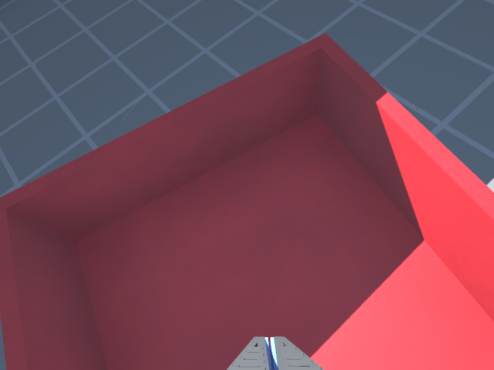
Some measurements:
Q: Relative move from jaws to the bin seen at (256, 235)?
A: 0.3 centimeters to the left, 2.0 centimeters up, 5.7 centimeters forward
Q: How far left or right of the fingertips is the spot at (241, 285)?
A: 1.0 centimeters to the left
Q: left or right for the spot at (337, 138)
A: right
Q: Sideways distance, fingertips to the spot at (276, 184)?
A: 1.0 centimeters to the right
